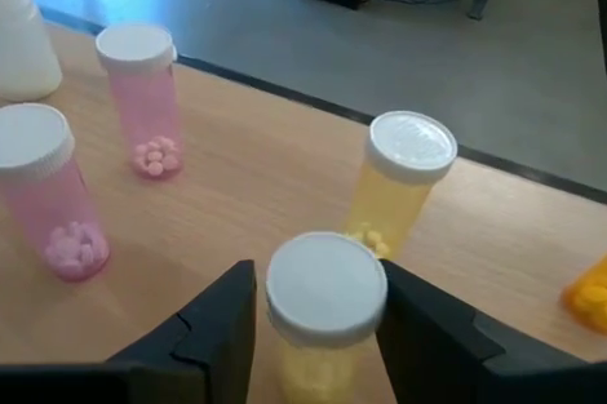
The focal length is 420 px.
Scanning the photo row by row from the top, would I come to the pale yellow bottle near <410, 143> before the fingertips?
yes
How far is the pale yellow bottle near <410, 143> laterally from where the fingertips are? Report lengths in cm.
right 2.7 cm
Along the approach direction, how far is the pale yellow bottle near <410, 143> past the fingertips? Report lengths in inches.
about 1.0 in
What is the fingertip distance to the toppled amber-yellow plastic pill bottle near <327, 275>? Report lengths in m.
about 0.022 m
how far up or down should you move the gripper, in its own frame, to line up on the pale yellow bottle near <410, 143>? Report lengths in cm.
up 3.0 cm
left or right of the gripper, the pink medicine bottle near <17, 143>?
left
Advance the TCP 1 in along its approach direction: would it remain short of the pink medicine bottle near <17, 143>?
no
